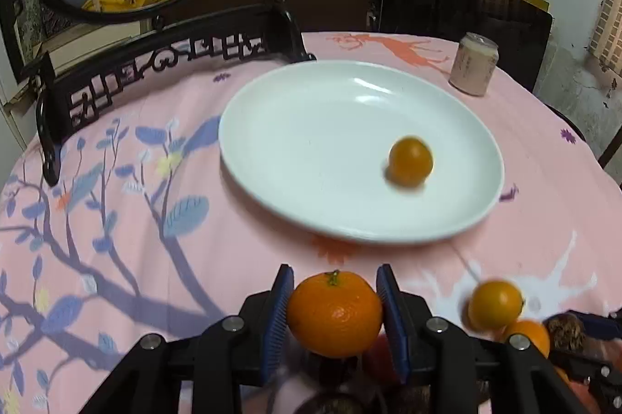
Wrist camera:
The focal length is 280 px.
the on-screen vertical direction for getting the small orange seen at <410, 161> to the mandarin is down
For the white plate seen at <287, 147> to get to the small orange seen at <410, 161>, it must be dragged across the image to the right.
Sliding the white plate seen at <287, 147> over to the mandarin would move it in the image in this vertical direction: down.
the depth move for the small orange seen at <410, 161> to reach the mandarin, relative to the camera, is closer
